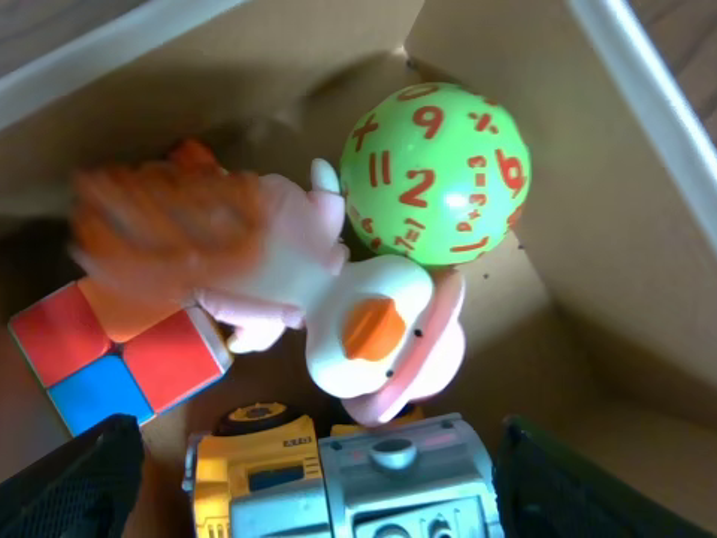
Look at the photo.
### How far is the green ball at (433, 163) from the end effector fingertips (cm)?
8.8 cm

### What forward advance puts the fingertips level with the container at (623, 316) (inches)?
2.9 in

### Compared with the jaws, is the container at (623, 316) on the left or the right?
right

